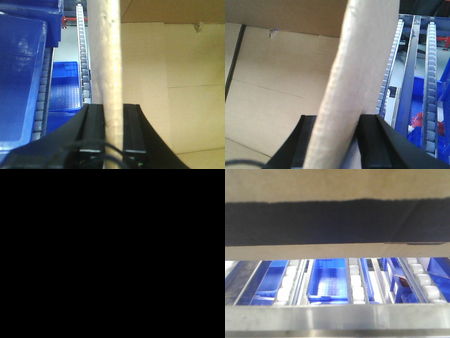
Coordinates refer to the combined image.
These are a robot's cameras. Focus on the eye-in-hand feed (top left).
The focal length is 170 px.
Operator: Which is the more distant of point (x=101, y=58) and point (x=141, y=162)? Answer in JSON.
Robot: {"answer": "point (x=101, y=58)"}
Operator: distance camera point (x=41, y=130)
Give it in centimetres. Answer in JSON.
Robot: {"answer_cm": 47.7}
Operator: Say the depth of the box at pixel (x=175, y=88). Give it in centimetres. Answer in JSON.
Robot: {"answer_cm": 35.3}
